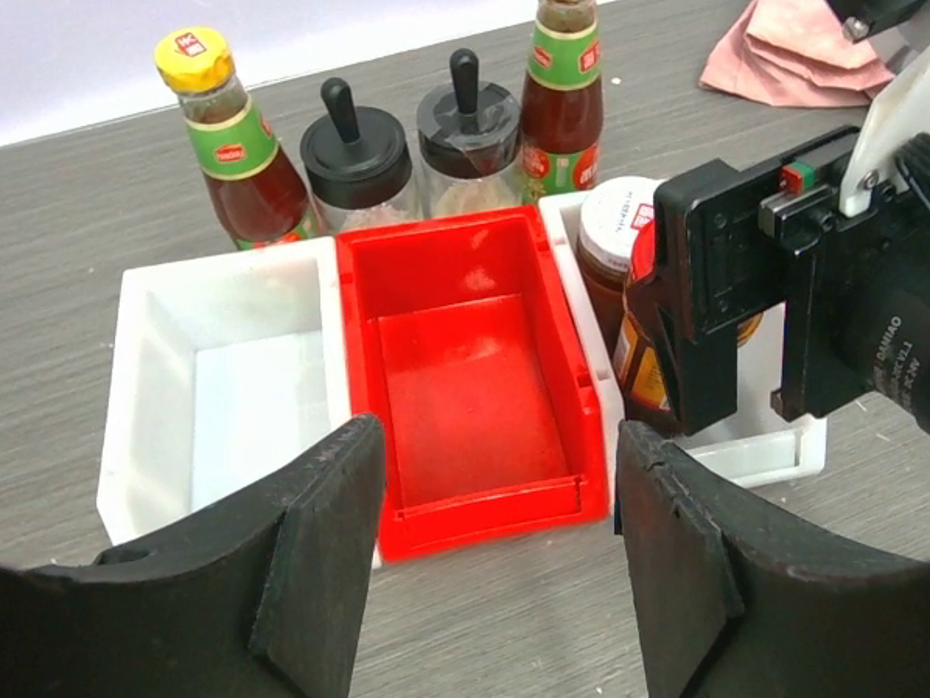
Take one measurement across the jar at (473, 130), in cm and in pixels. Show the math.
True span ~ 5.8 cm
Edge pixels: (418, 136), (519, 126)
Span in the image = sqrt((519 - 418)**2 + (136 - 126)**2) = 101 px
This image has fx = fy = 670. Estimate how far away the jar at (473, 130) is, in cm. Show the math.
Distance = focal length * true span / span in the image = 670 * 5.8 / 101 = 38.5 cm
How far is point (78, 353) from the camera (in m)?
0.443
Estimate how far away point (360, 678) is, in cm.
34.2
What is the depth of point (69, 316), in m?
0.459
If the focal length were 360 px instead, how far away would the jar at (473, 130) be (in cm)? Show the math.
Distance = focal length * true span / span in the image = 360 * 5.8 / 101 = 20.7 cm
